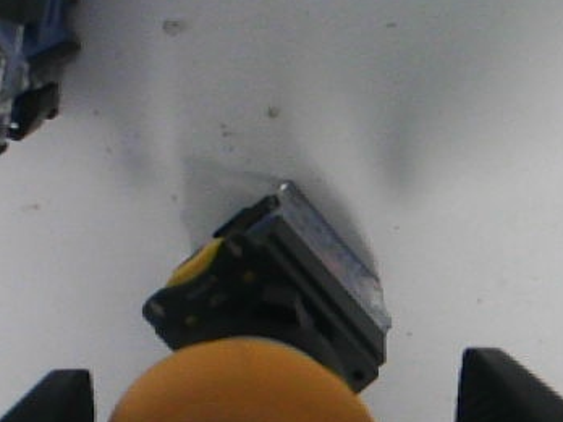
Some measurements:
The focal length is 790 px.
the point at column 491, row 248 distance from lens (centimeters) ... 17.5
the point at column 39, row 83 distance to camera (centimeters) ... 15.5
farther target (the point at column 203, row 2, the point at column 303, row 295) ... point at column 203, row 2
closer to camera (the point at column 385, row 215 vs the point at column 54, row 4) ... point at column 54, row 4
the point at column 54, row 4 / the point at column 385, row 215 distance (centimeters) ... 8.1
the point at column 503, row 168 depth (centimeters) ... 17.2
